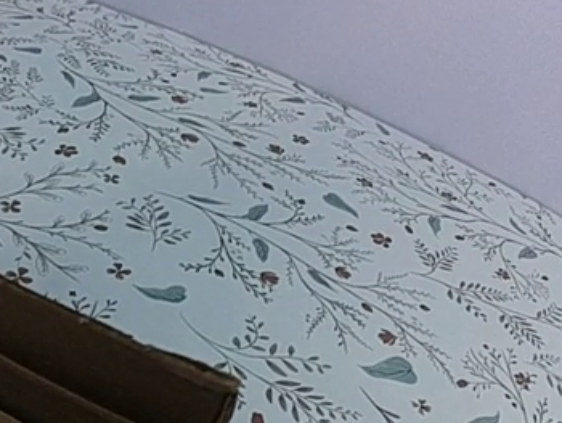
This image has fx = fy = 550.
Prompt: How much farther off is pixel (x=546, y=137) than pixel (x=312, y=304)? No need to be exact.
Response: 22 centimeters

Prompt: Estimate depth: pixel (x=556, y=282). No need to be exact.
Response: 43 centimeters

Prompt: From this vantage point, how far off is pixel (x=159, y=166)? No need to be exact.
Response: 39 centimeters

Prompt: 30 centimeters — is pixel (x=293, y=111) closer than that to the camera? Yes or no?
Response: no

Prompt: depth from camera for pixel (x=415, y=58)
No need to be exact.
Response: 56 centimeters

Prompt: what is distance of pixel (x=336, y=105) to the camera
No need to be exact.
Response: 60 centimeters

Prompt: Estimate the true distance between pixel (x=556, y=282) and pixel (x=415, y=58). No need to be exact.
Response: 28 centimeters

